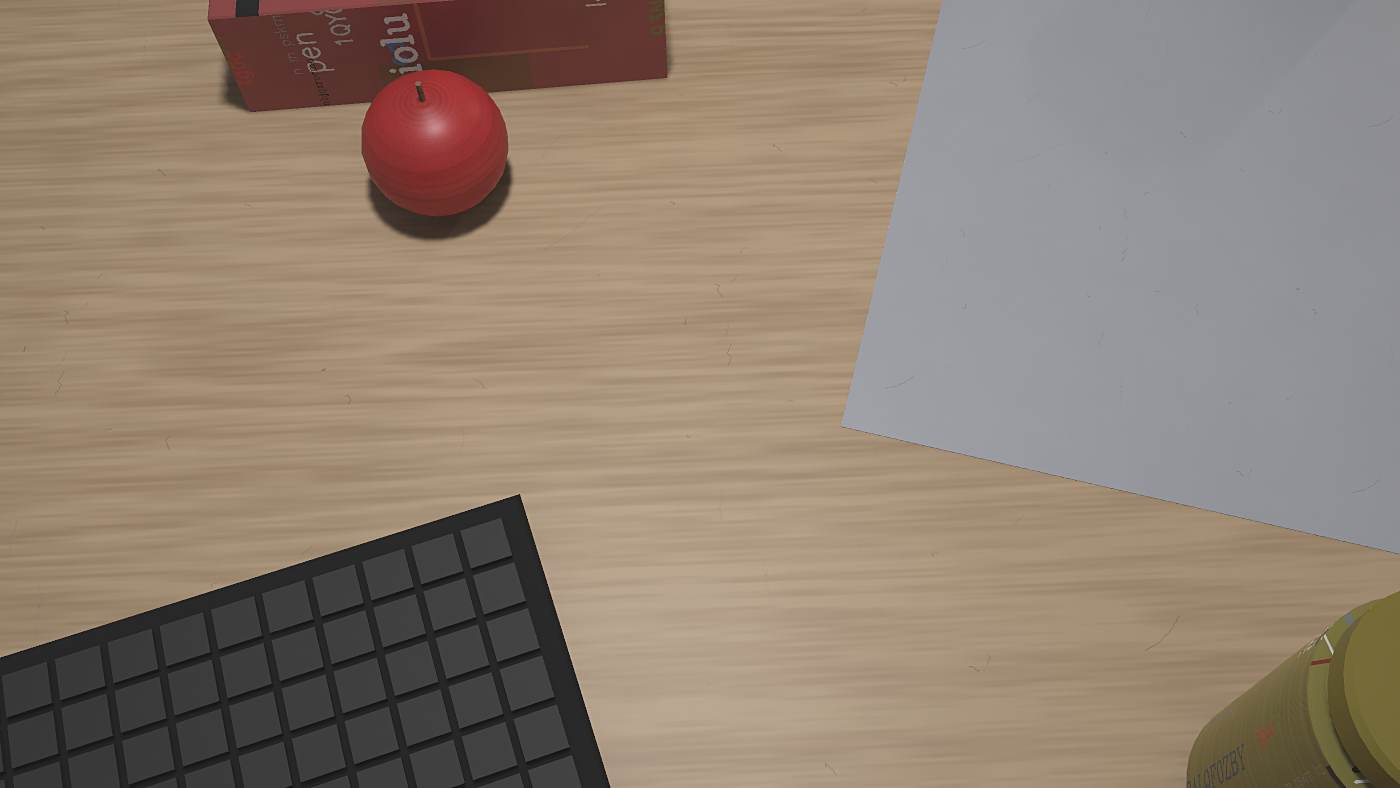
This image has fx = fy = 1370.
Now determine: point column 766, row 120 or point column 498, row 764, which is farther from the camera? point column 766, row 120
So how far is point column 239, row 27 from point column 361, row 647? about 27.4 cm
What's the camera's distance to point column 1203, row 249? about 59.6 cm
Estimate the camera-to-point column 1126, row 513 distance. about 53.9 cm
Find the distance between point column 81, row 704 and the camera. about 49.0 cm
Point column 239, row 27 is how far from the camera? about 58.6 cm
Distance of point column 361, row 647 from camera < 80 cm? yes
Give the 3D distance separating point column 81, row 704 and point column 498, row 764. about 15.3 cm
